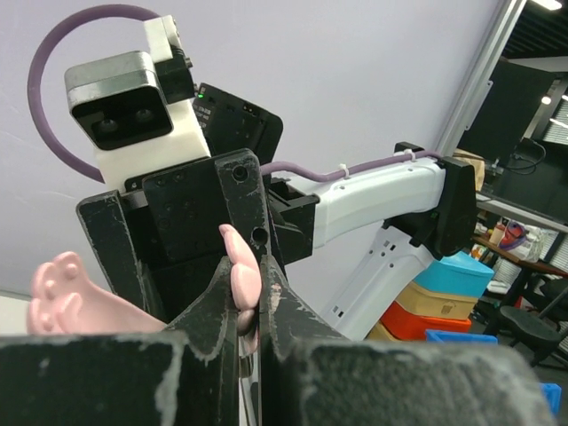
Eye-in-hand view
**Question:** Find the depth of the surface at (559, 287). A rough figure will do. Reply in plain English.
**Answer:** Seen from the camera, the surface at (559, 287) lies at a depth of 295 cm.

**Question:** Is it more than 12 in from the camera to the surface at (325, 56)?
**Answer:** Yes

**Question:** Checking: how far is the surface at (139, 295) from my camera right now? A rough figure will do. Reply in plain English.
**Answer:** From where the picture was taken, the surface at (139, 295) is about 18 cm away.

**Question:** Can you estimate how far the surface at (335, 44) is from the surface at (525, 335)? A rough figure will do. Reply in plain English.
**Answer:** The vector from the surface at (525, 335) to the surface at (335, 44) has a length of 234 cm.

